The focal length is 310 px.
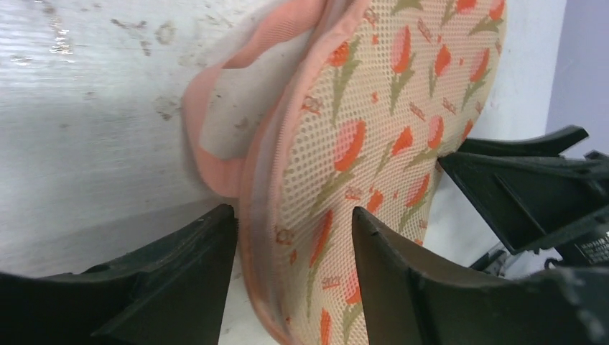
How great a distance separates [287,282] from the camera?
0.15 m

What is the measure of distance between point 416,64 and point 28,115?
0.20 metres

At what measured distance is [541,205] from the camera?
0.21m

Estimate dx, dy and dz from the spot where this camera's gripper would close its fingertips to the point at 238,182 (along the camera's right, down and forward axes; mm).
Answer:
(-30, -13, 22)

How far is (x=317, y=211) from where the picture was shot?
0.15 meters

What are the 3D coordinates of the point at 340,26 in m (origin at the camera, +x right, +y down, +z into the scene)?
(0.018, -0.070, 0.146)

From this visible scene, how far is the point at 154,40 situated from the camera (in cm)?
13.4

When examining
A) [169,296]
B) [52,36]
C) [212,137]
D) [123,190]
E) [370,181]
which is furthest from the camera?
[370,181]

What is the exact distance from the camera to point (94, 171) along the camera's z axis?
5.04 inches

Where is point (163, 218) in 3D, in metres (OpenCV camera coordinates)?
(-0.067, 0.020, 0.150)

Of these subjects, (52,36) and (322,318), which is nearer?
(52,36)

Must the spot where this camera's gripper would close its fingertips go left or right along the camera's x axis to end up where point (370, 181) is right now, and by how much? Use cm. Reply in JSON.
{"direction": "right", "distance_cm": 4.4}

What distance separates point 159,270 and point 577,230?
0.812 feet

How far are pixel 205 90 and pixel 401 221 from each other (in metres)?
0.16

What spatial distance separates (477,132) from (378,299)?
344 mm

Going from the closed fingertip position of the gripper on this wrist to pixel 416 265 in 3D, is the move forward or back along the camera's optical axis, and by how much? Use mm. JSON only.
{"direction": "back", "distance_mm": 72}

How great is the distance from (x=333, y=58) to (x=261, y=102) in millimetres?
49

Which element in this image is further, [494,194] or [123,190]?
[494,194]

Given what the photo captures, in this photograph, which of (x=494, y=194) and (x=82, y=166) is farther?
(x=494, y=194)

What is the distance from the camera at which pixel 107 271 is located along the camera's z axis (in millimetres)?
71

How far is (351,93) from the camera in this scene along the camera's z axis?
6.17 inches

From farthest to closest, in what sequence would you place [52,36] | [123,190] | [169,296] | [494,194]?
[494,194] > [123,190] > [52,36] > [169,296]

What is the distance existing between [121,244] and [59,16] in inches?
3.70

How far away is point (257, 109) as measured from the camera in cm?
17.2

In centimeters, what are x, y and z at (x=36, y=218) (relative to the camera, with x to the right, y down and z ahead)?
(-10.3, 1.6, 11.9)

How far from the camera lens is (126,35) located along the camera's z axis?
0.13 meters

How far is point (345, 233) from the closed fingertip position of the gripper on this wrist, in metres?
0.04
